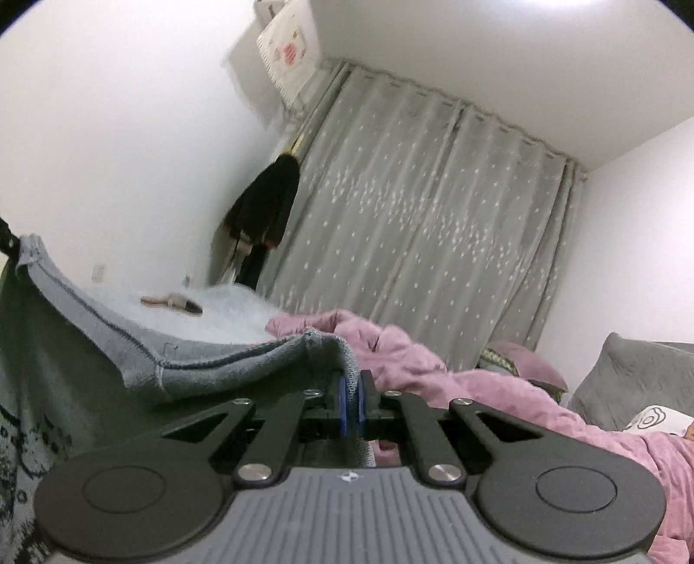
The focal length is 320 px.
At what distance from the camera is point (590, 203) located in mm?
2273

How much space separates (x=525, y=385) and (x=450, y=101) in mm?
2800

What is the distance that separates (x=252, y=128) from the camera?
2.175 metres

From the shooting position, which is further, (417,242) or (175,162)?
(417,242)

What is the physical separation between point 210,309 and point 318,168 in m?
1.909

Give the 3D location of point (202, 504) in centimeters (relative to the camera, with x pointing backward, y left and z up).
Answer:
(-4.4, 2.5, -3.5)

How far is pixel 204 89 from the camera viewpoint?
1.450 metres

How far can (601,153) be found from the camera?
1980 mm

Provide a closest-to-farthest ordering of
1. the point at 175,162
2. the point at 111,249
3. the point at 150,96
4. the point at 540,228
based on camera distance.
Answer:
the point at 150,96
the point at 111,249
the point at 175,162
the point at 540,228

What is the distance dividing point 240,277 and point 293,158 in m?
1.076

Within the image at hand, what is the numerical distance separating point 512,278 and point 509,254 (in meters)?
0.210

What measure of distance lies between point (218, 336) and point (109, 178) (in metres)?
1.058

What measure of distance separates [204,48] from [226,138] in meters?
0.750

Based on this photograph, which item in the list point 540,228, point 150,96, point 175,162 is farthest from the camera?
point 540,228

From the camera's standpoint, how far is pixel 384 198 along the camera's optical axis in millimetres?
2543

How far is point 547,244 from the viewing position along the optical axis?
245.3cm

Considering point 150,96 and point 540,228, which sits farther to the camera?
point 540,228

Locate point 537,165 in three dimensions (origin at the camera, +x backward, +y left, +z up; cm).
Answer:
(-240.5, -172.8, 124.0)

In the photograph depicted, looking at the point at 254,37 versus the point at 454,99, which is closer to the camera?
the point at 254,37

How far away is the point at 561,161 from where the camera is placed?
2.391 m

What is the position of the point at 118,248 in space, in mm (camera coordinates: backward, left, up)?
(-1412, 1251, 282)

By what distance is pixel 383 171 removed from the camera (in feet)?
8.326

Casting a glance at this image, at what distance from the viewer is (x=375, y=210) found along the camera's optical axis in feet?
8.366
